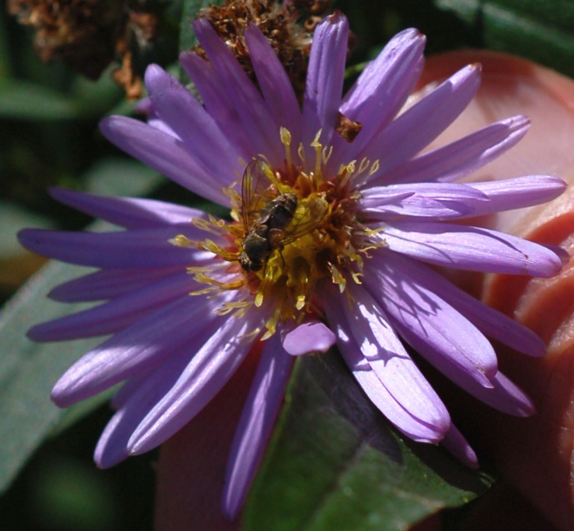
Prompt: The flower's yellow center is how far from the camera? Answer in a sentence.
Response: Its depth is about 6.4cm.

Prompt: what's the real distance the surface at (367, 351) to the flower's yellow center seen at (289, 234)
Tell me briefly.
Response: Looks like 1.0cm.

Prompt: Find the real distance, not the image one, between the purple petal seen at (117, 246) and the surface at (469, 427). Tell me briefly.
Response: About 2.6cm, straight-line.

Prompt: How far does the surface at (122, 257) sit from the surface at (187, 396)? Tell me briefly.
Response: 1.1cm

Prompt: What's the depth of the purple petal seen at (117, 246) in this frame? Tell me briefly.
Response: Depth: 6.5cm.

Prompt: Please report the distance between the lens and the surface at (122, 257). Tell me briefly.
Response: Looks like 6.5cm.

